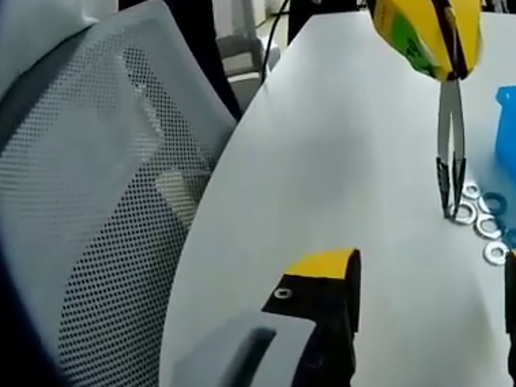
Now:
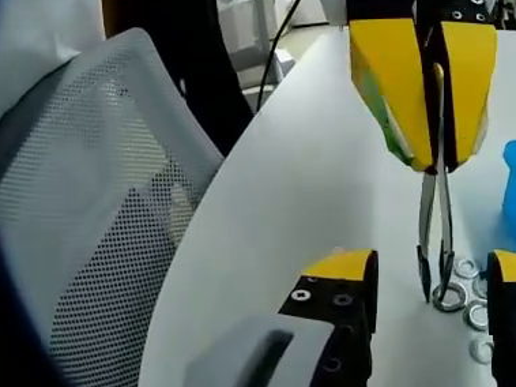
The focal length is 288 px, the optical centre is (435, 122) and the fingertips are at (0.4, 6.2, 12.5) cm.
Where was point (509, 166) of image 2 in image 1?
[501, 105]
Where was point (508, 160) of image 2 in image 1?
[500, 100]
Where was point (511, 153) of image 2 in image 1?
[502, 95]
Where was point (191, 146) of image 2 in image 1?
[207, 113]
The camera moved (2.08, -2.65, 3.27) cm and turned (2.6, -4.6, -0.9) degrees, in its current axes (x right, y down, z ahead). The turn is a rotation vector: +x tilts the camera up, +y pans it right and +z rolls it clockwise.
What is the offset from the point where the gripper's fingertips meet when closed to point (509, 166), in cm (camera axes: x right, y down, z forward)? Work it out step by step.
Same point in image 1: (501, 105)
Lens distortion: small
Without the rotation = (501, 105) rotated by (-2.6, 4.6, 0.9) degrees = (526, 119)
Disparity in y = 119 - 166 = -47 px
Pixels from centre = 119 - 122 = -3 px
Depth = (focal length * move down - pixels from centre * move ahead) / disparity = (288 * (-2.65) - (-3) * 3.27) / (-47) = (-763.2 - (-9.81)) / (-47) = -753.39 / (-47) = 16.0 cm
Right of the camera ~ 4.3 cm
Down from the camera ~ 2.5 cm
From the fingertips = (right, down, depth) - fingertips = (4.3, 2.5, 16.0) - (0.4, 6.2, 12.5) = (3.9, -3.7, 3.5) cm
Would the fingertips close on that exact spot? no
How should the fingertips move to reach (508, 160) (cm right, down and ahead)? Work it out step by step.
Same point in image 1: (500, 100)
Lens distortion: small
Without the rotation = (500, 100) rotated by (-2.6, 4.6, 0.9) degrees = (525, 114)
Disparity in y = 114 - 160 = -46 px
Pixels from centre = 114 - 122 = -8 px
Depth = (focal length * move down - pixels from centre * move ahead) / disparity = (288 * (-2.65) - (-8) * 3.27) / (-46) = (-763.2 - (-26.16)) / (-46) = -737.04 / (-46) = 16.0 cm
Right of the camera = (x - centre x) * depth / focal length = (508 - 435) * 16.0 / 288 = 4.1 cm
Down from the camera = (y - centre y) * depth / focal length = (160 - 122) * 16.0 / 288 = 2.1 cm
From the fingertips = (right, down, depth) - fingertips = (4.1, 2.1, 16.0) - (0.4, 6.2, 12.5) = (3.7, -4.1, 3.5) cm
Would the fingertips close on that exact spot? no
